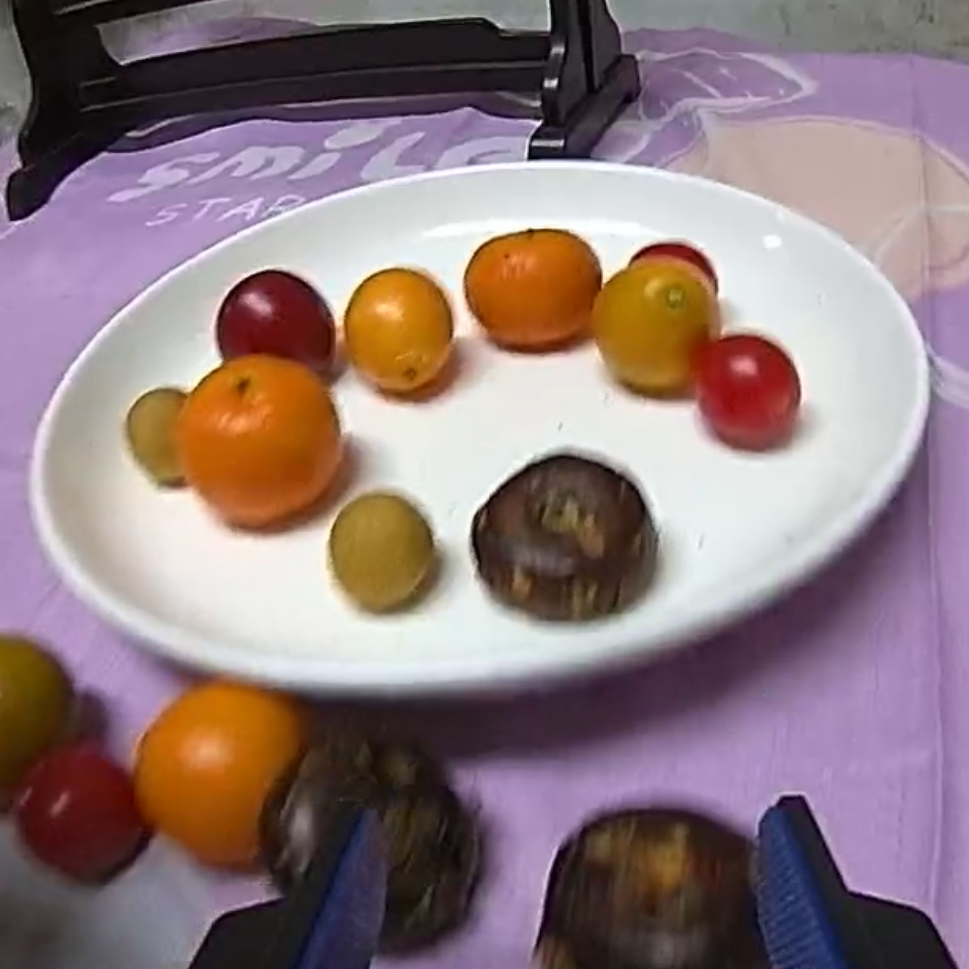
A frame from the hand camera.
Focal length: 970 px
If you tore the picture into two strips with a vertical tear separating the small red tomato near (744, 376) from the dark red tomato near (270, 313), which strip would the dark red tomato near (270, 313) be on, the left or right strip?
left
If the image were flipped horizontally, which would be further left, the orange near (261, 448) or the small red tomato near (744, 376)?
the small red tomato
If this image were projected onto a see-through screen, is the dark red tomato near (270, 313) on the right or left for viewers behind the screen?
right
